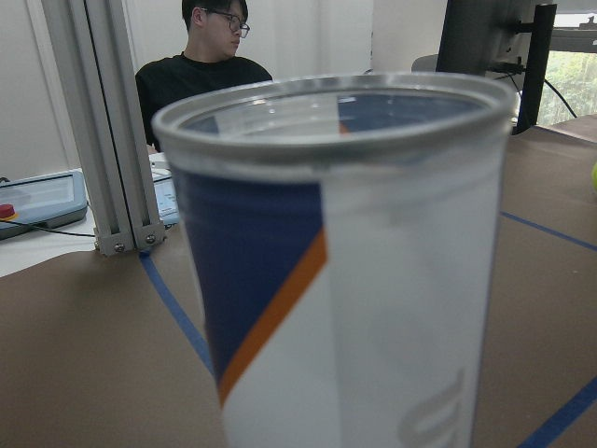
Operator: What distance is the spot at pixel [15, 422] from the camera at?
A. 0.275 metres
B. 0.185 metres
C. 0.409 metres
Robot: A
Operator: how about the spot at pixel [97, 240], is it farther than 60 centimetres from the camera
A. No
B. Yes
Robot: A
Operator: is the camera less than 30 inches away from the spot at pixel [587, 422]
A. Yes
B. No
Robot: A
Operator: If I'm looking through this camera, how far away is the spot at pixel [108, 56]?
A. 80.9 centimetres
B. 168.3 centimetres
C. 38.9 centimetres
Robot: C
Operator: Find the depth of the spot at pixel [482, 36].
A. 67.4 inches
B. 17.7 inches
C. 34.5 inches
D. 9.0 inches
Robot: C
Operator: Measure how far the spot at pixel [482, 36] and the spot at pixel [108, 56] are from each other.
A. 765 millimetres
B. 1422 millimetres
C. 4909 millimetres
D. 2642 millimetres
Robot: A
